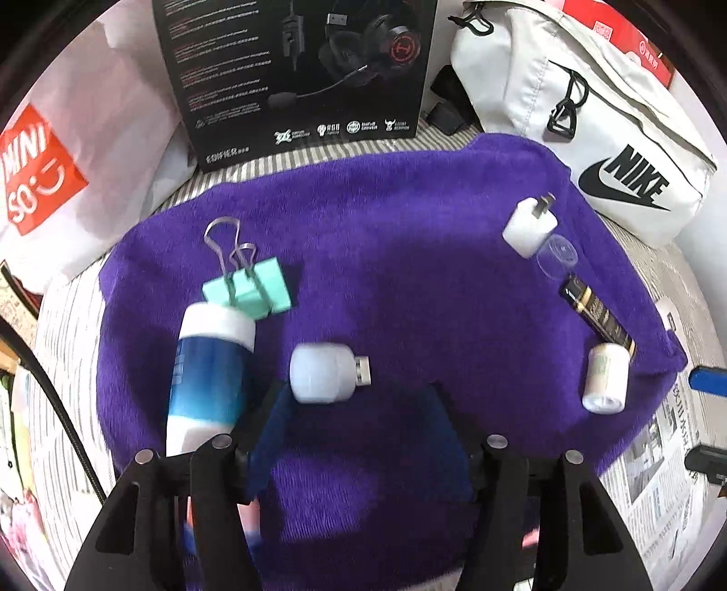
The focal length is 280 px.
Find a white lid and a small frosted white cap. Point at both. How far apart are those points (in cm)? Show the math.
White lid: pixel (205, 318), depth ~ 10.2 cm
Small frosted white cap: pixel (321, 368), depth ~ 10.8 cm
Difference across the image ~ 5.2 cm
Depth difference = 10.8 - 10.2 = 0.6 cm
Total distance = sqrt(difference across the image**2 + depth difference**2) = sqrt(5.2**2 + 0.6**2) = 5.2 cm
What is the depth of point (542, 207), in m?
0.137
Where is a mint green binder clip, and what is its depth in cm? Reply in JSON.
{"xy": [256, 288], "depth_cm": 13.1}
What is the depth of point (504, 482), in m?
0.057
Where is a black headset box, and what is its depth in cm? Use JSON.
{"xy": [243, 89], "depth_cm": 14.8}
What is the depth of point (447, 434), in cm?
8.7
